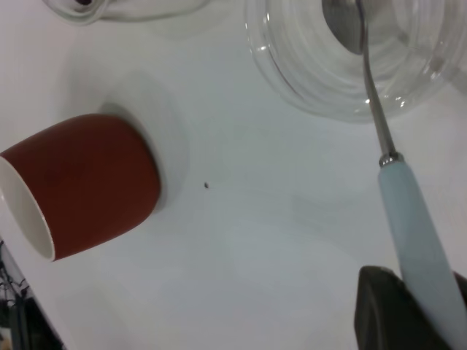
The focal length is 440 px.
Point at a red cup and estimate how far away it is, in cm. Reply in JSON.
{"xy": [80, 182], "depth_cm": 28.6}
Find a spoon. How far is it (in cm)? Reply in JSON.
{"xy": [427, 273], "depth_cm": 10.4}
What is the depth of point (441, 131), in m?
0.170
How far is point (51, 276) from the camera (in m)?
0.697
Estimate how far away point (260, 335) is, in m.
0.326
